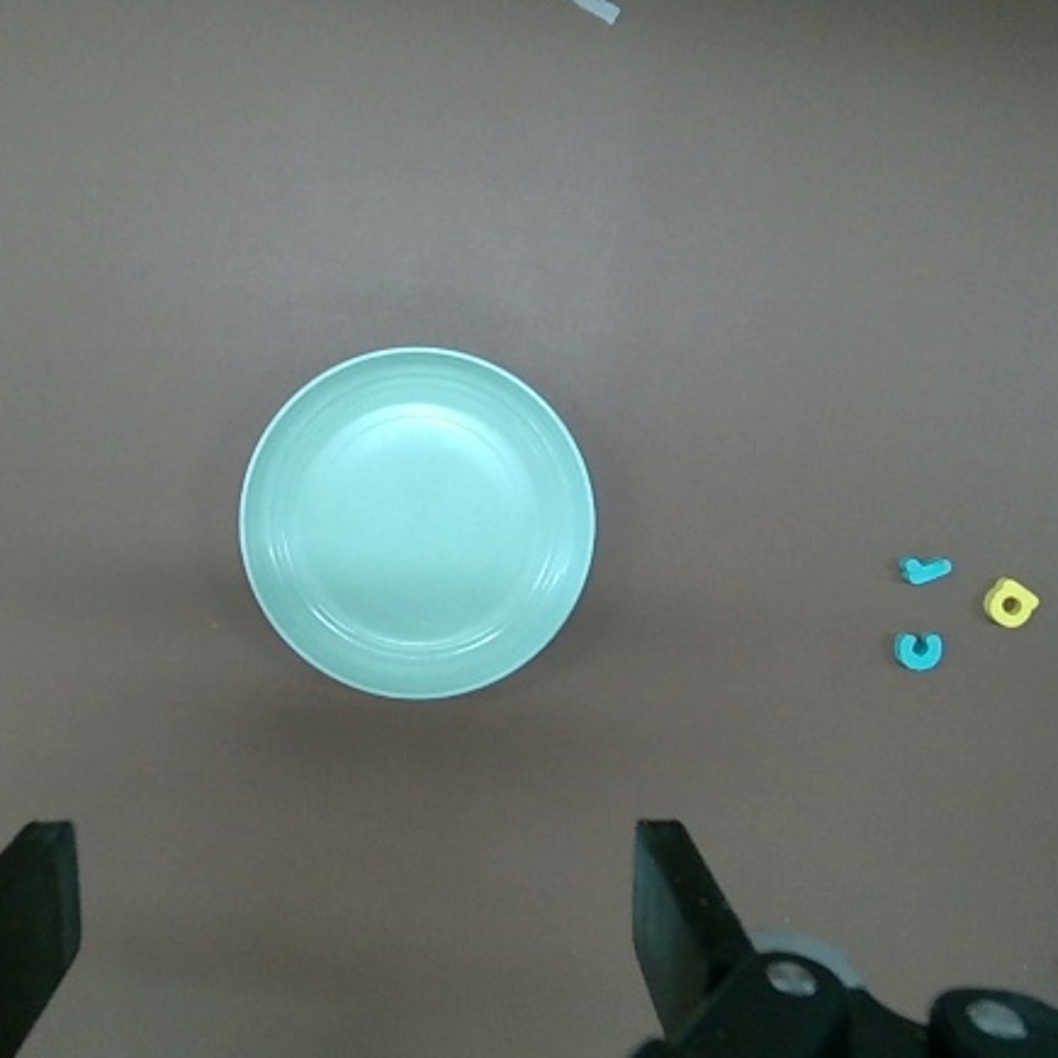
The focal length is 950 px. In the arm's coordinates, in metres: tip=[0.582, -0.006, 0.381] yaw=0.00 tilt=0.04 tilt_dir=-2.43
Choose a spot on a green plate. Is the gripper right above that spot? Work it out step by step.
Green plate: at (419, 504)
Spot straight below the gripper: (420, 518)
Gap right in the picture ~ 0.000 m
Gap up in the picture ~ 0.008 m
Picture right, in the arm's axes = (cos(yaw), sin(yaw)) = (cos(0.00), sin(0.00)) = (1.000, 0.000)
Picture up, in the arm's axes = (-sin(yaw), cos(yaw)) = (0.000, 1.000)
Move = gap right * picture right + gap up * picture up = 0.000 * (1.000, 0.000) + 0.008 * (0.000, 1.000) = (0.000, 0.008) m
Goal = tip + move = (0.582, -0.006) + (0.000, 0.008) = (0.582, 0.002) m
Length of the move = sqrt(0.000**2 + 0.008**2) = 0.008 m
Lined up (within 0.02 m)? 0.008 < 0.02, so yes
